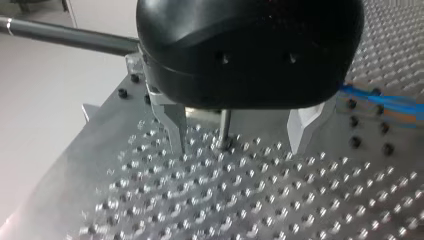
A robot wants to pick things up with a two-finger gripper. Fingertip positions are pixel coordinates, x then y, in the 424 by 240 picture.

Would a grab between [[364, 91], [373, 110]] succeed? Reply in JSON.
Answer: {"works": true}

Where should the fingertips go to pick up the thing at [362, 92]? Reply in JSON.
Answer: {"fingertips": [[366, 88], [377, 116]]}

